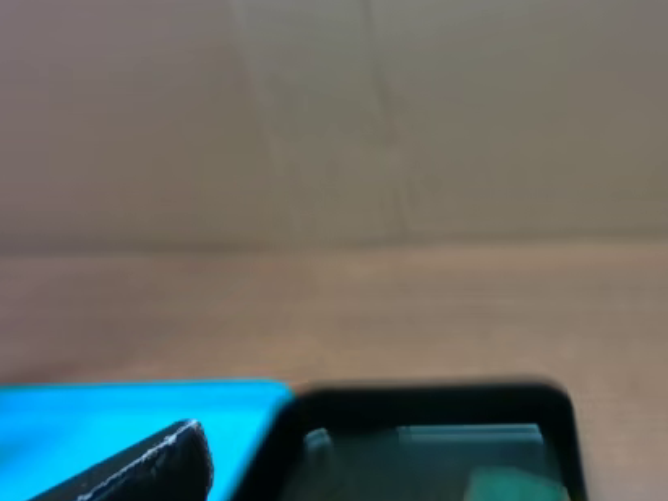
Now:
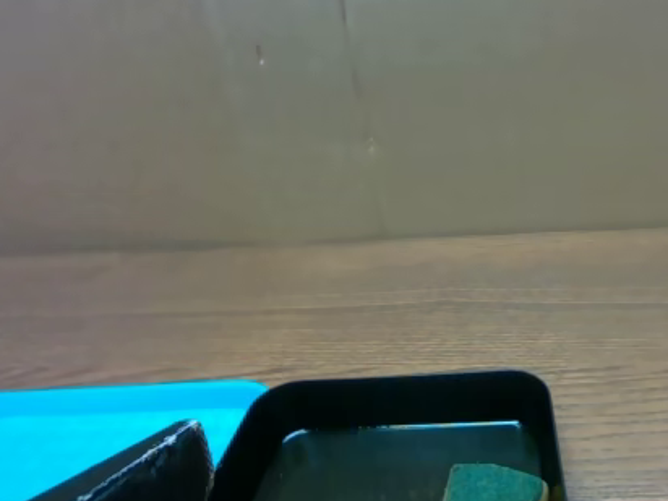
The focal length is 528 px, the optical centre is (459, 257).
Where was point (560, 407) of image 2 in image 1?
[581, 413]
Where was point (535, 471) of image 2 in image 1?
[556, 476]
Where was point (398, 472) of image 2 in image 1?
[419, 474]
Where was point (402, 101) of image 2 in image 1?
[425, 106]
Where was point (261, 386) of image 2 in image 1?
[283, 385]
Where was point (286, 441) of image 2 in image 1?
[307, 440]
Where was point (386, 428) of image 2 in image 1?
[406, 430]
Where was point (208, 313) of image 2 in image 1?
[232, 314]
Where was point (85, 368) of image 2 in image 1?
[114, 365]
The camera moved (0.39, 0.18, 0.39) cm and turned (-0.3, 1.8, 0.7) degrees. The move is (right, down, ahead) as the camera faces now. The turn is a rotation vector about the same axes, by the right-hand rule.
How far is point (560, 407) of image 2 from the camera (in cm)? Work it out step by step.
Match in image 1: (581, 413)
Lens distortion: small
Corrected for the turn = (581, 413) rotated by (0.3, -1.8, -0.7) degrees = (565, 408)
Disparity in x = 565 - 560 = 5 px, too small to triangulate
Depth ≈ 36.0 cm
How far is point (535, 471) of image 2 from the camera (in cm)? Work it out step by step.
Match in image 1: (556, 476)
Lens distortion: small
Corrected for the turn = (556, 476) rotated by (0.3, -1.8, -0.7) degrees = (541, 471)
Disparity in x = 541 - 535 = 6 px, too small to triangulate
Depth ≈ 30.9 cm
